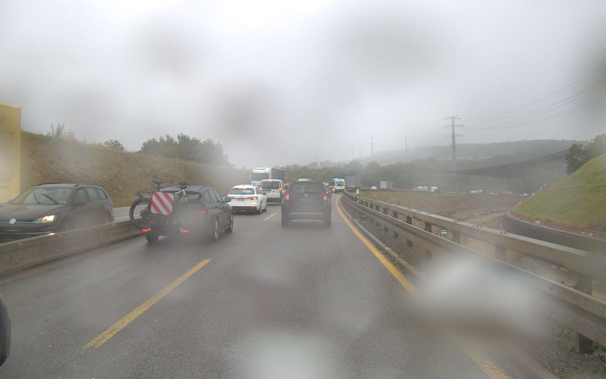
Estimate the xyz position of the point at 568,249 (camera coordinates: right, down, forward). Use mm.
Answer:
(2408, 518, 4881)

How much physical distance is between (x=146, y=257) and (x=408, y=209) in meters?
6.12

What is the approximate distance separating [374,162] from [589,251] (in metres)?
19.7

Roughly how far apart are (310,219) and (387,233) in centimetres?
426

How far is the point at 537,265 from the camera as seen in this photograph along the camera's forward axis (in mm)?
5426

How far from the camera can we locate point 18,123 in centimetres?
1686

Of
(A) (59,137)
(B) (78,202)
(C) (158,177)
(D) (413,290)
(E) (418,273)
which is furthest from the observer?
(C) (158,177)

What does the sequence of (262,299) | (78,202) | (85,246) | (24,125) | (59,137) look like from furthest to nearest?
1. (59,137)
2. (24,125)
3. (78,202)
4. (85,246)
5. (262,299)

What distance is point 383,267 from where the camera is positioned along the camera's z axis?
32.7 ft

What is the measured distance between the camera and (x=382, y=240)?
13908mm

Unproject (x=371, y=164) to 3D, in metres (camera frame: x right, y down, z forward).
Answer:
(3.08, -1.08, 24.37)

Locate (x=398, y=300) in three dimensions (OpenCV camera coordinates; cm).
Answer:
(127, 139, 715)

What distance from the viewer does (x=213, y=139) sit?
1288 centimetres

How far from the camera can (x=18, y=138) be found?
16922 mm

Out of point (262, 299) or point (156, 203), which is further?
point (156, 203)

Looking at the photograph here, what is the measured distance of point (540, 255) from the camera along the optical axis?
538cm

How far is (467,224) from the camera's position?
766cm

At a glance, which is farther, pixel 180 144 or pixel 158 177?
pixel 158 177

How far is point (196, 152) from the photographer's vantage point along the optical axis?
1269 cm

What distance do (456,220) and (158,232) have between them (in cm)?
708

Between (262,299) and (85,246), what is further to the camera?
(85,246)

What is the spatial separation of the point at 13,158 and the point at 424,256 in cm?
1294

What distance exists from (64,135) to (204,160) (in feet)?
165
